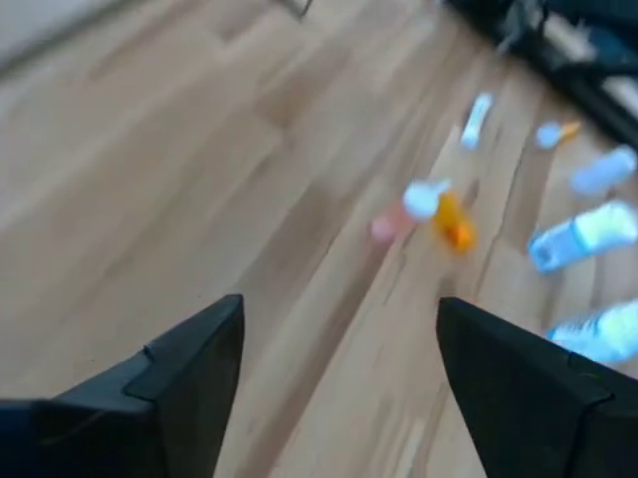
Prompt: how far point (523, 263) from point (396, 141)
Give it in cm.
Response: 17.9 cm.

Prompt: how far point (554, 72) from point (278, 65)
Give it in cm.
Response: 41.2 cm.

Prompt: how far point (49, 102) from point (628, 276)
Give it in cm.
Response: 60.8 cm.

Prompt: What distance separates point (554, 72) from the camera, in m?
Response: 0.594 m.

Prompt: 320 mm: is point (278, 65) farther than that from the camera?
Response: Yes.

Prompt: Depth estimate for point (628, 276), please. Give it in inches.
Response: 20.0 in.

